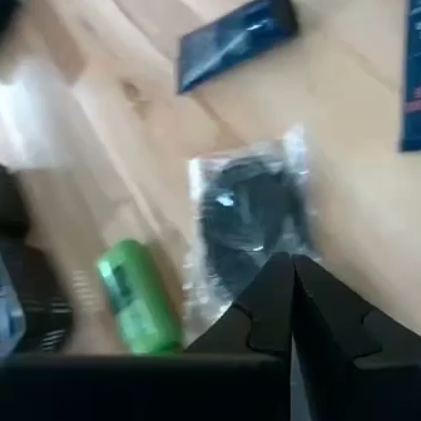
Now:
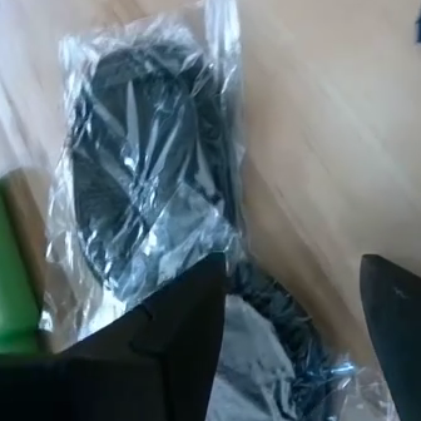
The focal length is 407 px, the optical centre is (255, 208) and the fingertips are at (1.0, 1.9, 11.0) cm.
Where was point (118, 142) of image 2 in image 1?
[234, 218]
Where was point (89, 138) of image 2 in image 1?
[215, 217]
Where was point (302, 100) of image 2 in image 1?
[343, 184]
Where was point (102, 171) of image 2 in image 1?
[225, 236]
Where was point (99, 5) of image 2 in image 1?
[213, 137]
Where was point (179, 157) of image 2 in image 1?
[276, 225]
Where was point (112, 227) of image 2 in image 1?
[236, 270]
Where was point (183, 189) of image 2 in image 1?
[280, 243]
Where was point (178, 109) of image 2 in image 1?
[273, 196]
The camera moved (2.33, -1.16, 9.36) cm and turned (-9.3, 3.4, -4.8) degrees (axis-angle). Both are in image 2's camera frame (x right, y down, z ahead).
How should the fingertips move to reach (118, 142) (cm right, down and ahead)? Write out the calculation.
In image 1: (234, 218)
Lens distortion: small
Without the rotation = (234, 218) rotated by (9.3, -3.4, 4.8) degrees = (211, 149)
Parallax in x = 211 - 118 = 93 px
Pixels from centre = 211 - 255 = -44 px
Depth = (focal length * move right - pixels from centre * move ahead) / parallax = (407 * 2.33 - (-44) * 9.36) / 93 = (948.31 - (-411.84)) / 93 = 1360.15 / 93 = 14.6 cm
Right of the camera = (x - centre x) * depth / focal length = (118 - 255) * 14.6 / 407 = -4.9 cm
Down from the camera = (y - centre y) * depth / focal length = (142 - 208) * 14.6 / 407 = -2.4 cm
Offset = (right, down, depth) - fingertips = (-4.9, -2.4, 14.6) - (1.0, 1.9, 11.0) = (-5.9, -4.3, 3.6) cm
If I closed now, would that point be between the fingertips? no
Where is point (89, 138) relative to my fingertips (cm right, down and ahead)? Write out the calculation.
In image 1: (215, 217)
Lens distortion: small
Without the rotation = (215, 217) rotated by (9.3, -3.4, 4.8) degrees = (192, 146)
Parallax in x = 192 - 89 = 103 px
Pixels from centre = 192 - 255 = -63 px
Depth = (focal length * move right - pixels from centre * move ahead) / parallax = (407 * 2.33 - (-63) * 9.36) / 103 = (948.31 - (-589.68)) / 103 = 1537.99 / 103 = 14.9 cm
Right of the camera = (x - centre x) * depth / focal length = (89 - 255) * 14.9 / 407 = -6.1 cm
Down from the camera = (y - centre y) * depth / focal length = (138 - 208) * 14.9 / 407 = -2.6 cm
Offset = (right, down, depth) - fingertips = (-6.1, -2.6, 14.9) - (1.0, 1.9, 11.0) = (-7.1, -4.5, 3.9) cm
If I closed now, would that point be between the fingertips? no
